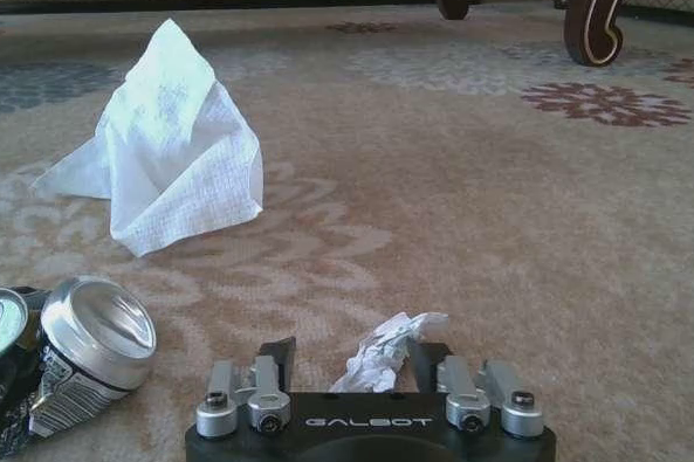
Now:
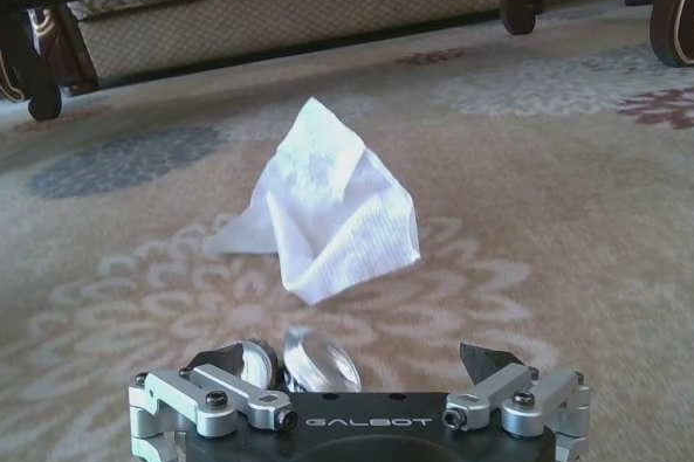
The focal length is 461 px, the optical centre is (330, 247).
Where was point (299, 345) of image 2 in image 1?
[68, 295]
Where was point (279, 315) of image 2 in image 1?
[100, 266]
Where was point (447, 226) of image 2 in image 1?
[320, 187]
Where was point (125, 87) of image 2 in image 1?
[27, 15]
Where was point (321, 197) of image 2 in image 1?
[169, 136]
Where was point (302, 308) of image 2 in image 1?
[129, 260]
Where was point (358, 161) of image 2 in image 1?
[207, 96]
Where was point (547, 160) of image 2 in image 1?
[441, 134]
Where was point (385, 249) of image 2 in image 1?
[227, 199]
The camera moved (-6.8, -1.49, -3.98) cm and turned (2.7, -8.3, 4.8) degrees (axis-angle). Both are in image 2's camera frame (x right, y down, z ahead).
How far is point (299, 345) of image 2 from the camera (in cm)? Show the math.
Match in image 1: (68, 295)
Lens distortion: small
With the camera's turn undone = (68, 295) rotated by (-2.7, 8.3, -4.8) degrees = (154, 331)
Disparity in x = 154 − 299 = -145 px
Pixels from centre = 154 − 330 = -176 px
Depth = (focal length × move right − pixels from centre × move ahead) ÷ disparity = (461 × (-6.8) − (-176) × (-3.98)) ÷ (-145) = (-3134.8 − 700.48) ÷ (-145) = -3835.28 ÷ (-145) = 26.5 cm
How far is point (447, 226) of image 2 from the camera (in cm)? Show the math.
Match in image 1: (320, 187)
Lens distortion: small
With the camera's turn undone = (320, 187) rotated by (-2.7, 8.3, -4.8) degrees = (383, 207)
Disparity in x = 383 − 447 = -64 px
Pixels from centre = 383 − 330 = 53 px
Depth = (focal length × move right − pixels from centre × move ahead) ÷ disparity = (461 × (-6.8) − 53 × (-3.98)) ÷ (-64) = (-3134.8 − (-210.94)) ÷ (-64) = -2923.86 ÷ (-64) = 45.7 cm
